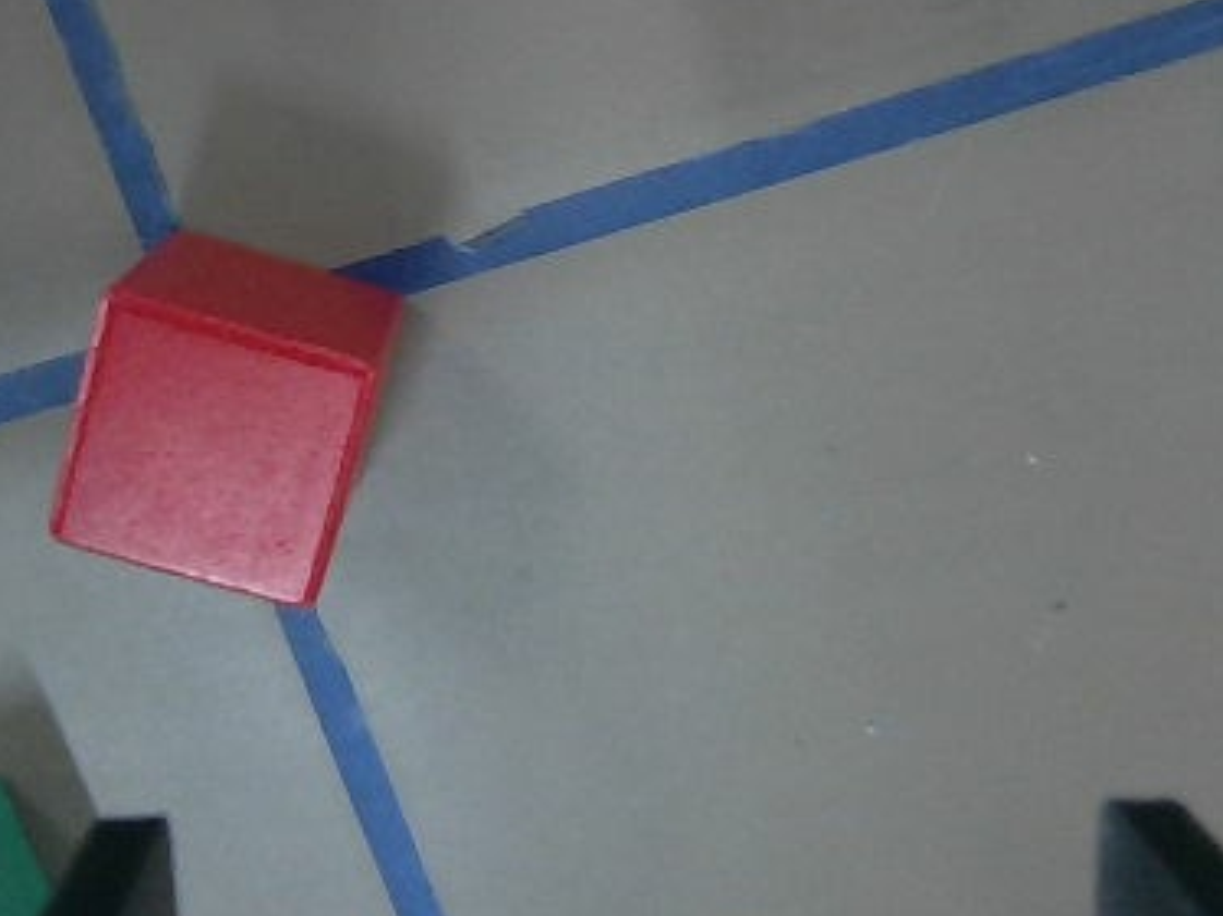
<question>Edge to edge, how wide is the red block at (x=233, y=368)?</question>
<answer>Approximately 4.9 centimetres.</answer>
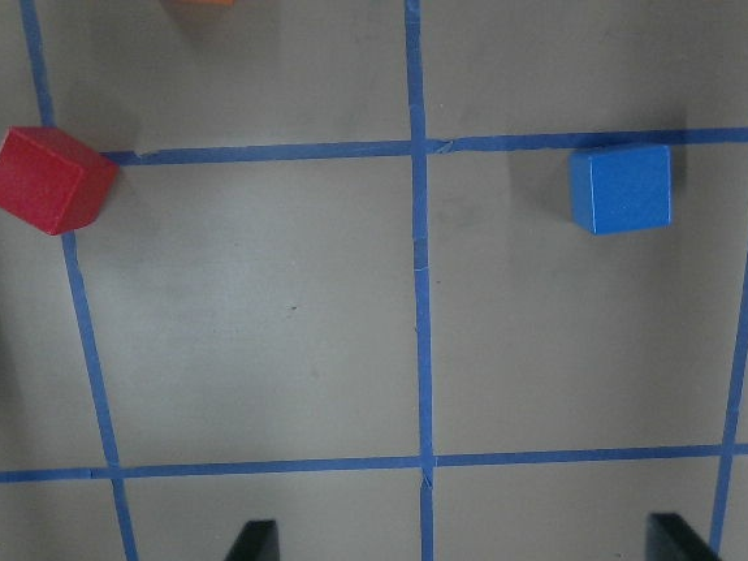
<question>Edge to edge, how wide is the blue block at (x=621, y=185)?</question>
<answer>Approximately 6.1 centimetres.</answer>
